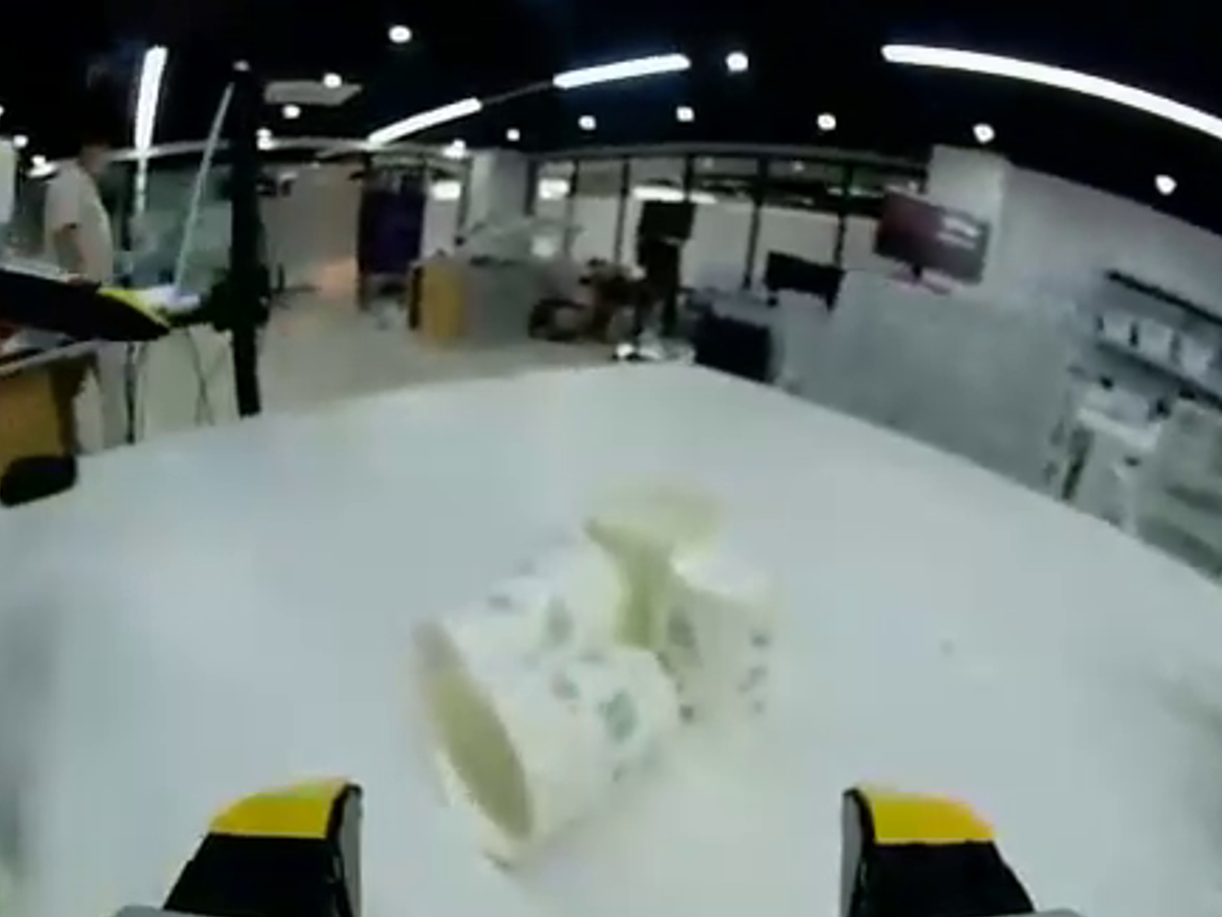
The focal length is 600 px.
<question>Estimate the camera's range to the paper cup at (712,633).
[A] 0.232 m
[B] 0.133 m
[C] 0.403 m</question>
<answer>[A]</answer>
<question>Is the paper cup at (712,633)'s width under 0.08 m?
[A] No
[B] Yes</question>
<answer>[B]</answer>
<question>What's the physical length of the paper cup at (712,633)?
[A] 0.079 m
[B] 0.017 m
[C] 0.037 m
[D] 0.008 m</question>
<answer>[A]</answer>
